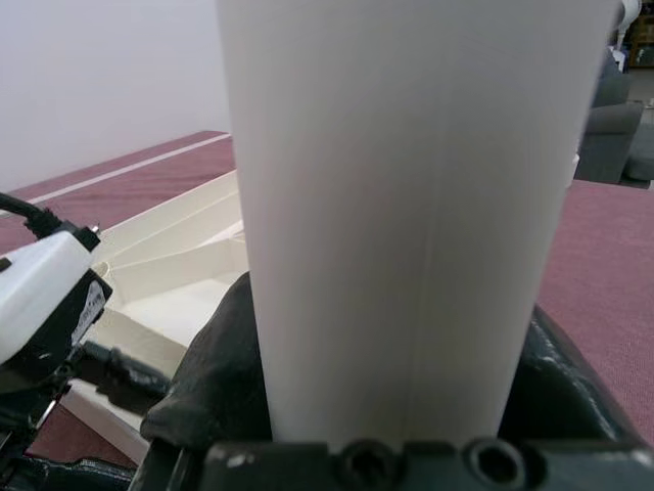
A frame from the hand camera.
**Question:** please estimate depth for point (418, 281)
**Answer:** 6.8 cm

**Question:** Tell me the distance from the viewpoint to the leg near (420, 204).
**Answer:** 6.2 cm

**Question:** Range to point (481, 286)?
**Answer:** 6.9 cm

**Question:** How far away does point (550, 73) sit from the point where this was shot?
**Answer:** 5.5 cm

**Question:** Can you measure the leg near (420, 204) to point (418, 281)?
**Answer:** 1.4 cm

